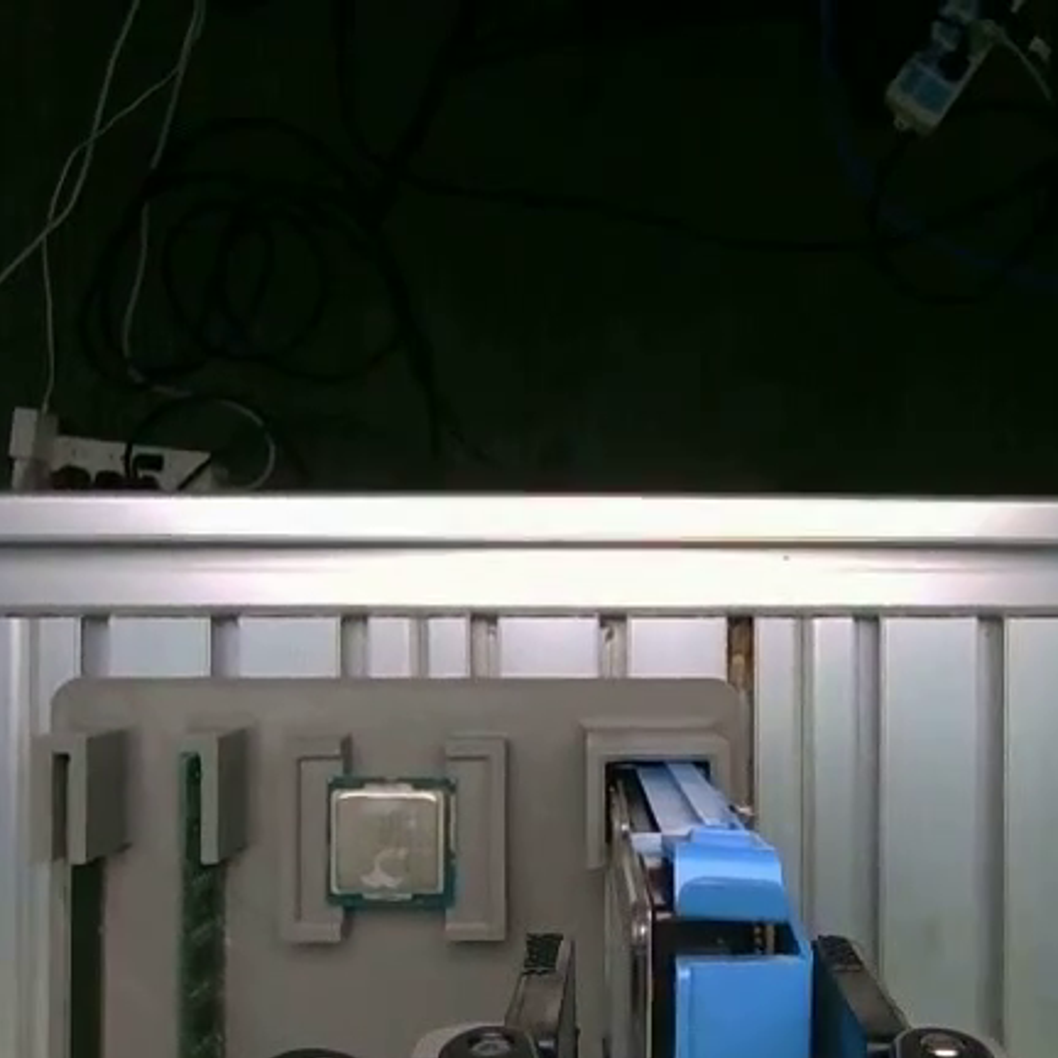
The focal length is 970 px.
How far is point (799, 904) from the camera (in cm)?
30.2
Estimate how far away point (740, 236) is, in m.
1.122
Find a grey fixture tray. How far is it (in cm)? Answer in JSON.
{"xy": [522, 738], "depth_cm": 29.0}
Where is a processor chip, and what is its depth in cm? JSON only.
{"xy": [390, 846], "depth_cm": 27.7}
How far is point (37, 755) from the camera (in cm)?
26.4
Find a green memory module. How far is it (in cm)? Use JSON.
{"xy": [204, 958], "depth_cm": 27.3}
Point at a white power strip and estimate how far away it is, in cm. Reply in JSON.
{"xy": [106, 451], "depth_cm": 110.7}
